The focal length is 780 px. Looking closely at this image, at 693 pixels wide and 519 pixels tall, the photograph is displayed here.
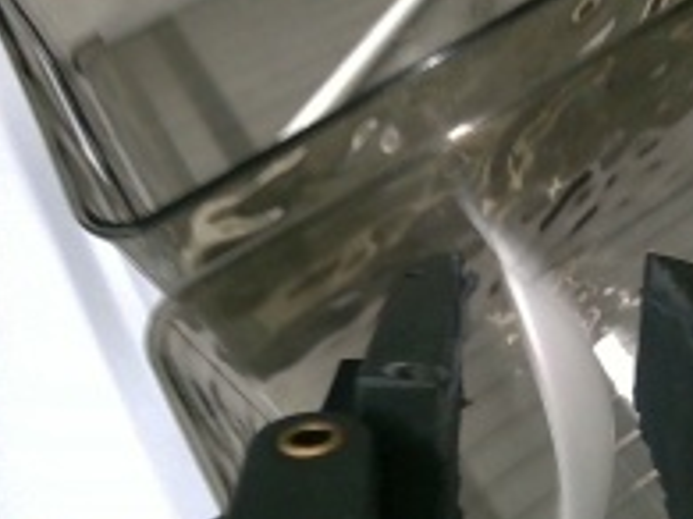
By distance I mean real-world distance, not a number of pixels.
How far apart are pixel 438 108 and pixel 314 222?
3.5cm

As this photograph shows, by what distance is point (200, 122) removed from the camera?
10.45 inches

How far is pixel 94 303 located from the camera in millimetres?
241

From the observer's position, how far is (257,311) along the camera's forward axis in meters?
0.16

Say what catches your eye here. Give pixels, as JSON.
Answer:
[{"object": "spoon", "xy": [573, 449]}]

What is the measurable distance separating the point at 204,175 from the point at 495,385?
0.381ft

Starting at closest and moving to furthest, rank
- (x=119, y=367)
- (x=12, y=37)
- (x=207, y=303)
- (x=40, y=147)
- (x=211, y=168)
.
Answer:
(x=207, y=303)
(x=12, y=37)
(x=119, y=367)
(x=211, y=168)
(x=40, y=147)

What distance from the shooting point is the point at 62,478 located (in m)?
0.21

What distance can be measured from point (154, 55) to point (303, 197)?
0.15 m

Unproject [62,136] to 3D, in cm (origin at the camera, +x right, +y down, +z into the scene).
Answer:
(-5.9, -2.6, 17.4)

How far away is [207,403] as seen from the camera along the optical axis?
13.5 centimetres

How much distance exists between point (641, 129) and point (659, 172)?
25mm

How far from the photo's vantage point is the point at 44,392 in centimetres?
23.0

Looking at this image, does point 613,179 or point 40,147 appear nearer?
point 613,179

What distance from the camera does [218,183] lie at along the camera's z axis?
15.1 cm

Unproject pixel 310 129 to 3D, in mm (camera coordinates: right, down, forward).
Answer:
(-6, -25, 151)

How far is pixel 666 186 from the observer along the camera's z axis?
0.684 feet

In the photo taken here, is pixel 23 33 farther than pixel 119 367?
No
